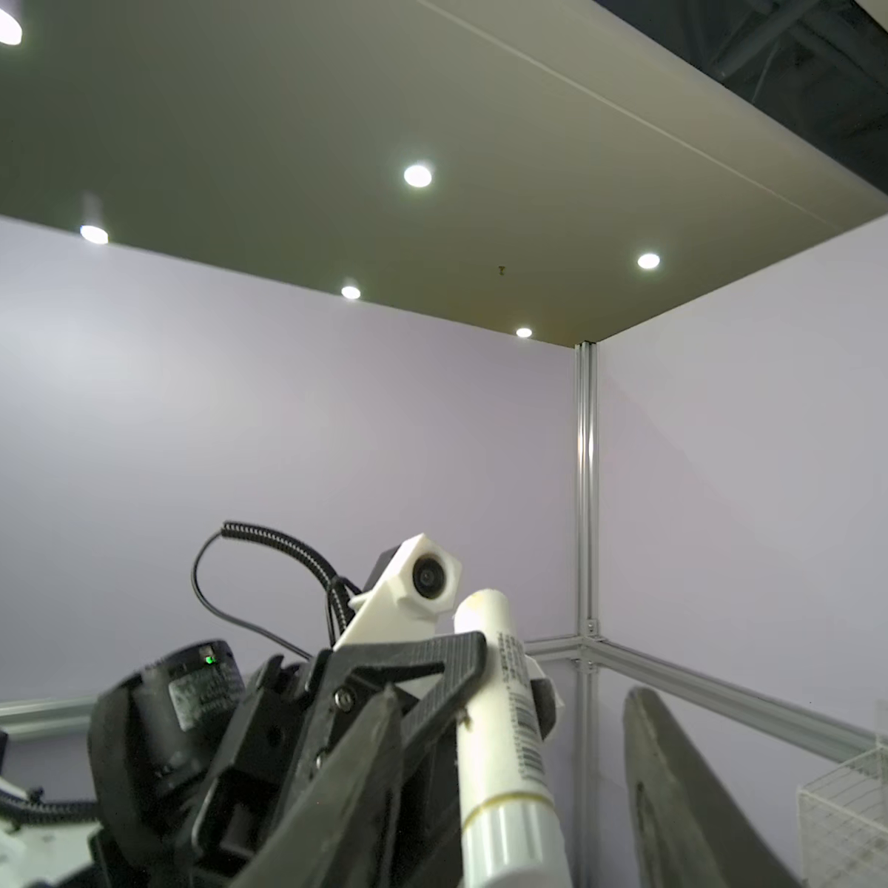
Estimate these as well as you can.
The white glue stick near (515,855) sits 4 cm from the gripper's fingertips.
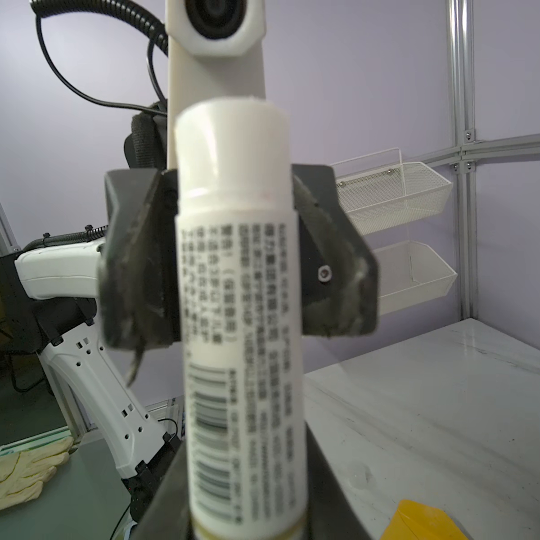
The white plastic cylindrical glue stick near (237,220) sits 7 cm from the gripper's fingertips.
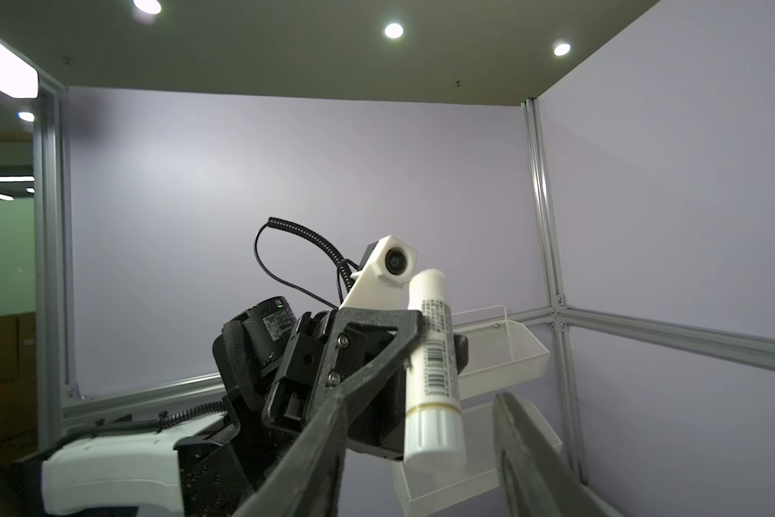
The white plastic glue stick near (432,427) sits 4 cm from the gripper's fingertips.
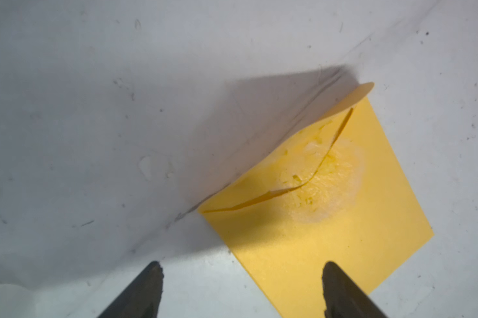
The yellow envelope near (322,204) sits 6 cm from the gripper's fingertips.
